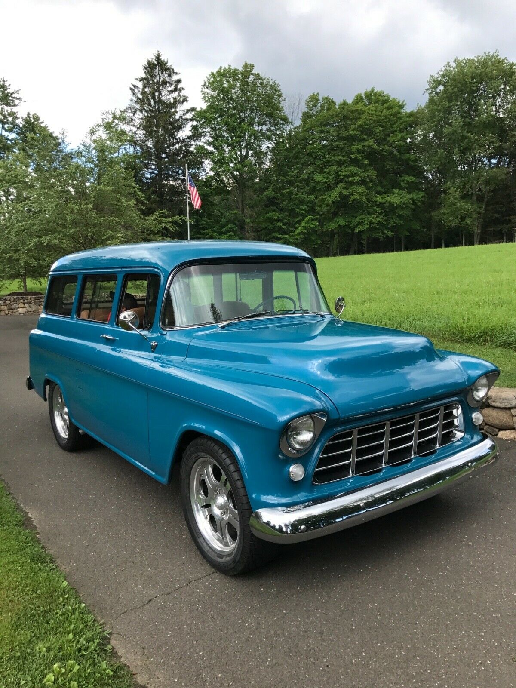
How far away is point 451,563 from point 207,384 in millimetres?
1780

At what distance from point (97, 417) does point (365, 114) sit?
2032 inches

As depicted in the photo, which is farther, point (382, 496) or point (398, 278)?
point (398, 278)

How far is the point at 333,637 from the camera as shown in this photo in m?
2.32

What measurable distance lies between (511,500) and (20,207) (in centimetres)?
1733

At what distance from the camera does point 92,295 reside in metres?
4.58

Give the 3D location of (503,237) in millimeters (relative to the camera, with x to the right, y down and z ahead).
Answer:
(27247, -11868, 54062)

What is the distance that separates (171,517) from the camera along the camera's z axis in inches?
141

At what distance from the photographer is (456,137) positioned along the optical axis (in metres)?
49.5

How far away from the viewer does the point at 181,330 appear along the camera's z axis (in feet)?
11.1

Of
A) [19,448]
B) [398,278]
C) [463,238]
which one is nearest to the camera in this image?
[19,448]

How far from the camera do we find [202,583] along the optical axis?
280 centimetres

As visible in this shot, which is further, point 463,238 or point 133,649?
point 463,238

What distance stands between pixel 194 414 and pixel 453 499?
84.6 inches

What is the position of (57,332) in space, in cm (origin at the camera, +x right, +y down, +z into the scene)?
(-208, -12, 504)

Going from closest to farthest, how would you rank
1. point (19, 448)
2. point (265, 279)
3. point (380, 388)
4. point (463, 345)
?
point (380, 388) < point (265, 279) < point (19, 448) < point (463, 345)

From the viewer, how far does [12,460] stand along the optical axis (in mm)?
4922

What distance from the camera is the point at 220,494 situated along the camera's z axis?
2.93m

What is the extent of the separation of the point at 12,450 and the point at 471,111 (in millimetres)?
59392

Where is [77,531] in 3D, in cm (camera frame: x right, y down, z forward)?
(-127, 132, 343)

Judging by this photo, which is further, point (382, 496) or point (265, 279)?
point (265, 279)

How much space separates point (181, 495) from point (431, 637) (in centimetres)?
162

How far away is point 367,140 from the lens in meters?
48.2
